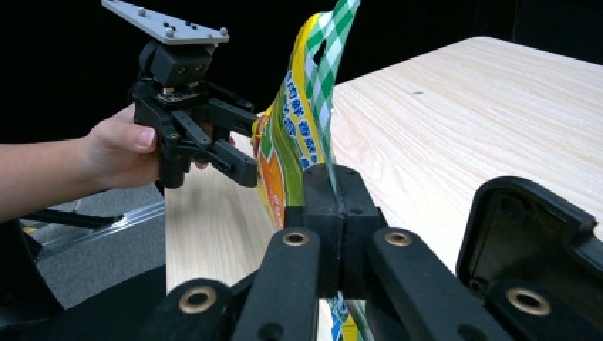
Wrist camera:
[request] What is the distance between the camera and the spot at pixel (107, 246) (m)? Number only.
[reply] 1.214
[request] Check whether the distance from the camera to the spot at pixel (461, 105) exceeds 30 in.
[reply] No.
